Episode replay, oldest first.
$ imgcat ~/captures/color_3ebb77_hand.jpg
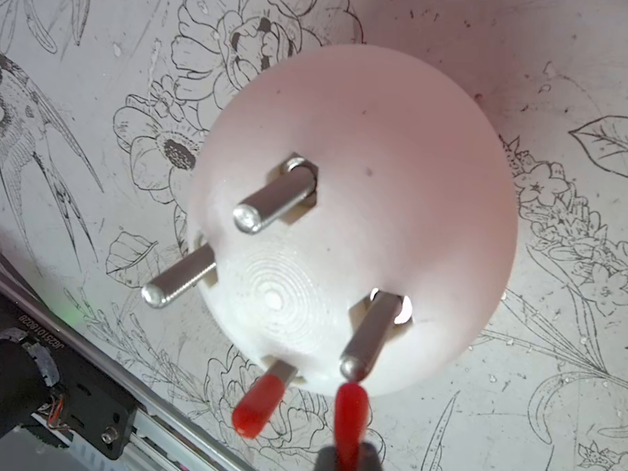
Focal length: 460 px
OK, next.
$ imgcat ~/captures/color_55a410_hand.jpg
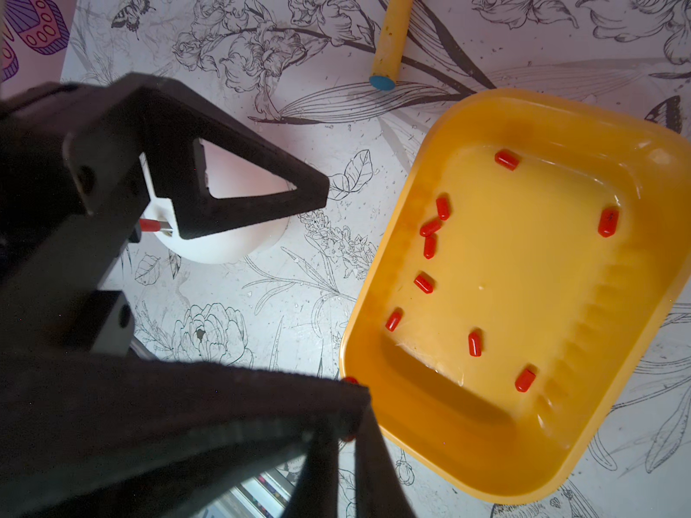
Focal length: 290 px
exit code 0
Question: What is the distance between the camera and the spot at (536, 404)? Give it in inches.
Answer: approx. 9.3 inches

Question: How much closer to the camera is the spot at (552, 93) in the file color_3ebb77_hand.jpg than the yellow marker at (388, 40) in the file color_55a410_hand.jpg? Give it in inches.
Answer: 2.8 inches

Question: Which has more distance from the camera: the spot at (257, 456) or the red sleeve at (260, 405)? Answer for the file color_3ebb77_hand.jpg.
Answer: the spot at (257, 456)

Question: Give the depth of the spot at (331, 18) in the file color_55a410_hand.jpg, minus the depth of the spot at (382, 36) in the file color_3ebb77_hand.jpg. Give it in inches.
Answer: 3.7 inches

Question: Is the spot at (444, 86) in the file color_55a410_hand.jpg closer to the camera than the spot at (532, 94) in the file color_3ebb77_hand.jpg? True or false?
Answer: false

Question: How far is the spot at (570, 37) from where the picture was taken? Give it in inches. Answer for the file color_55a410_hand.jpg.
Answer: approx. 9.0 inches

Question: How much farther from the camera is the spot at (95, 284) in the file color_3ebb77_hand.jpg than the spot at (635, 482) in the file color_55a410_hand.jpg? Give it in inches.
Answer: 5.2 inches

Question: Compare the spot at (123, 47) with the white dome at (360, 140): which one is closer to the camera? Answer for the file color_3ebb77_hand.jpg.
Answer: the white dome at (360, 140)

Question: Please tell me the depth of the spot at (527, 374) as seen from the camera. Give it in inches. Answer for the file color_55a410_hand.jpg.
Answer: approx. 9.5 inches

